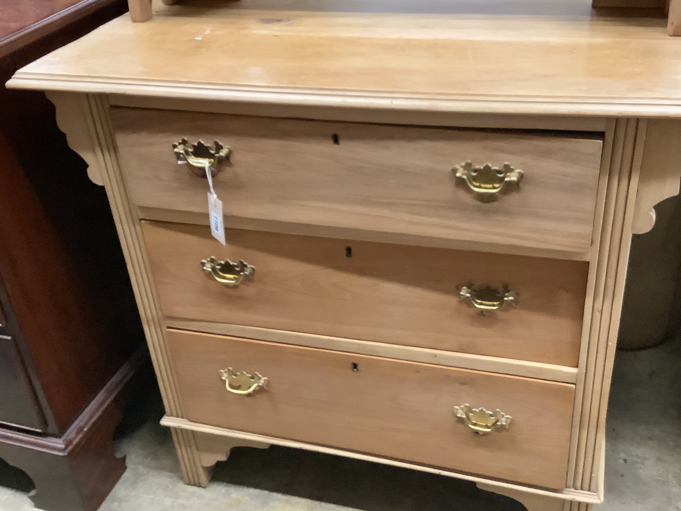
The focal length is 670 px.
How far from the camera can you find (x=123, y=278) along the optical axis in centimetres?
130

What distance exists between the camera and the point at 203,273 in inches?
39.1

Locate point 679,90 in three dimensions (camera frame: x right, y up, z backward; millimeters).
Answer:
(352, 171, -681)

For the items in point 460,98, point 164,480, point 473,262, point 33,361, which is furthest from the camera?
point 164,480

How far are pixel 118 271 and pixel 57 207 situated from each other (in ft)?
0.74

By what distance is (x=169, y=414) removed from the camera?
1.19 m

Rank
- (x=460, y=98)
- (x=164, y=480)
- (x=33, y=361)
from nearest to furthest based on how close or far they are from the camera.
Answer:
(x=460, y=98) → (x=33, y=361) → (x=164, y=480)

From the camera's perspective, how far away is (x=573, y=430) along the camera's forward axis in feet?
3.09

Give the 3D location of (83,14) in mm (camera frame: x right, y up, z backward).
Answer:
(-400, 376, -1053)

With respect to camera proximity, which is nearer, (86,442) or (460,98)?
(460,98)

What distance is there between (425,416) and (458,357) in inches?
5.0

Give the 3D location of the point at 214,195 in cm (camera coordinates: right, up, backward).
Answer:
(-17, 8, -88)

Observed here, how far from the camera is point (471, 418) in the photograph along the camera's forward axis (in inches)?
38.1

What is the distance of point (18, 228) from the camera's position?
1.00 meters

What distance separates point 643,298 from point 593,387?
0.57 meters

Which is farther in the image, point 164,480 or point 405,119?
point 164,480

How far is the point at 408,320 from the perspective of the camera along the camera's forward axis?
3.06ft

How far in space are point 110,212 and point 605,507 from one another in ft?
3.34

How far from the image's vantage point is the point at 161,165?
0.89 meters

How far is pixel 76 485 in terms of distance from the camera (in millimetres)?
1168

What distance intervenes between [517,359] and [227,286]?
425 millimetres

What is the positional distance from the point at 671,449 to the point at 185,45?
1.10 m
